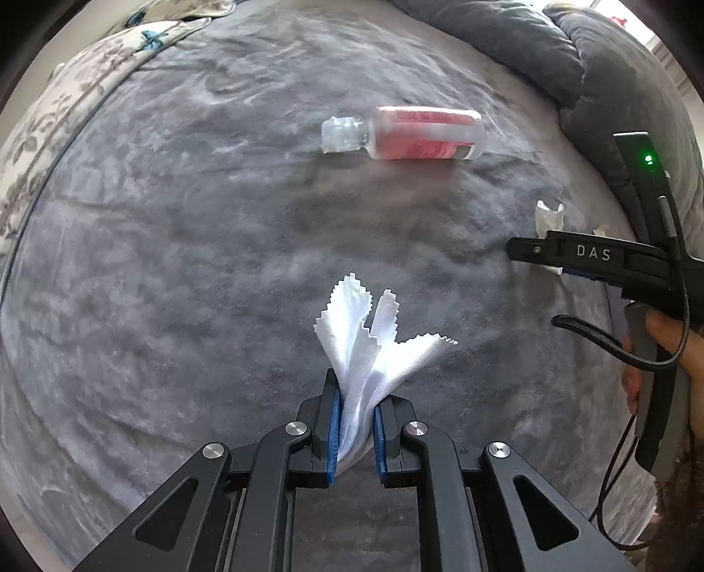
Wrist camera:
The camera sees the surface at (121, 337) at a depth of 12.8cm.
Along the camera's viewing axis, the surface at (331, 466) is 6.5cm out.
By my estimate, the surface at (368, 477) is 13.6cm from the camera.
